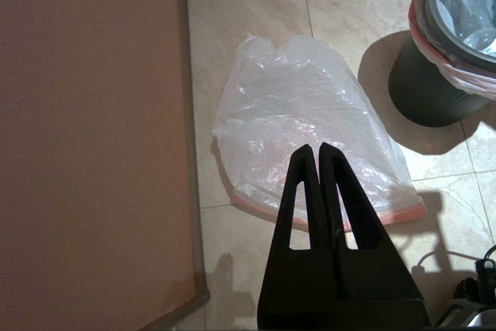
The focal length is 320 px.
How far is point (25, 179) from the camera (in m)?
0.247
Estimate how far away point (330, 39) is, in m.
0.784
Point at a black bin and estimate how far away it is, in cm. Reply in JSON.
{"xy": [424, 97], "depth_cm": 61.2}
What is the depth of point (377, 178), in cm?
59.0
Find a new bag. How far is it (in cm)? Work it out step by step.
Pixel: (293, 111)
Edges: (212, 126), (385, 131)
Size in pixels = sqrt((385 - 212)^2 + (131 - 126)^2) = 173 px
Actual size ≈ 31.6 cm
Depth = focal length * actual size / size in pixels = 320 * 31.6 / 173 = 58.5 cm
